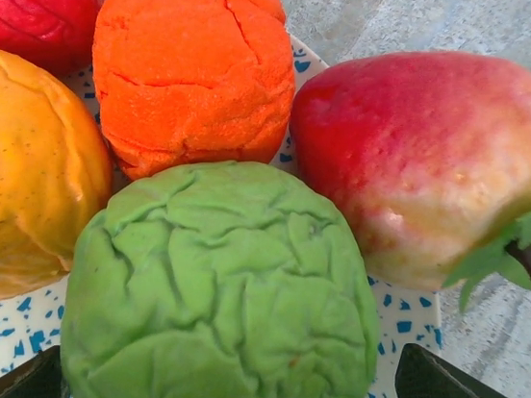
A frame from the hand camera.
If something struck the red fruit at (414, 140) on its left as seen in the photo, would the red fruit at (414, 140) move toward the edge or the middle of the frame? Answer: the edge
To make the red fruit at (414, 140) bump the wrinkled green fruit at (219, 333) by a sideways shove, should the shove go leftward or rightward, as the camera sees it? Answer: leftward
If y grows downward from the top of the photo, does the red fruit at (414, 140) have a bigger y than the wrinkled green fruit at (219, 333)? Answer: no
